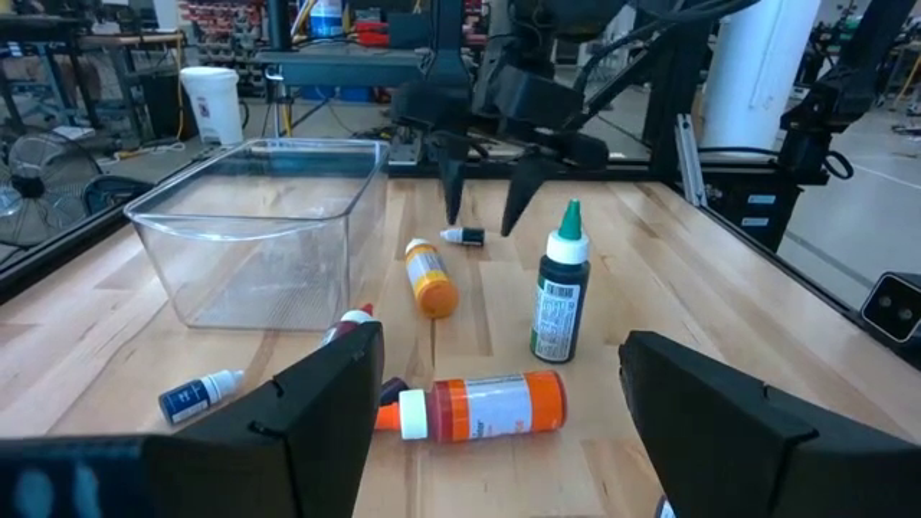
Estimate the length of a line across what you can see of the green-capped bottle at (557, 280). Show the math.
Physical span ≈ 3.3 cm
Opposite edges: (539, 277), (586, 285)
Span in pixels = sqrt((586 - 539)^2 + (285 - 277)^2) = 48 px
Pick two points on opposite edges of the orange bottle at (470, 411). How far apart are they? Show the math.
Physical span ≈ 3.5 cm
Opposite edges: (467, 380), (473, 440)
Span in pixels = sqrt((473 - 467)^2 + (440 - 380)^2) = 60 px
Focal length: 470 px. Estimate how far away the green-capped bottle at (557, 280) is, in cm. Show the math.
Distance = focal length * physical span / span in pixels = 470 * 3.3 / 48 = 32.3 cm
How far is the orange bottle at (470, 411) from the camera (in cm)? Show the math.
Distance = focal length * physical span / span in pixels = 470 * 3.5 / 60 = 27.4 cm
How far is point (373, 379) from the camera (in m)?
0.094
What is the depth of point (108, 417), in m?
0.301
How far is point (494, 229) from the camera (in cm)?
57.9
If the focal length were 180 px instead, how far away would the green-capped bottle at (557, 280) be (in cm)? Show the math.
Distance = focal length * physical span / span in pixels = 180 * 3.3 / 48 = 12.4 cm
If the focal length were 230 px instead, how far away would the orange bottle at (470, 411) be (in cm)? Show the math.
Distance = focal length * physical span / span in pixels = 230 * 3.5 / 60 = 13.4 cm
